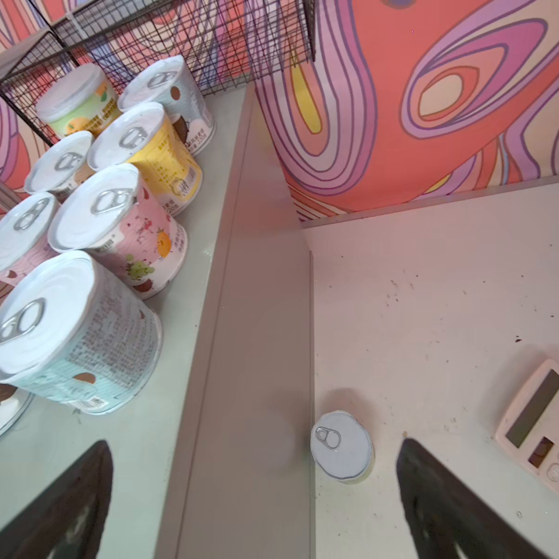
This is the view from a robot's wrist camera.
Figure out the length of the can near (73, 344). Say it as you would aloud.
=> four inches
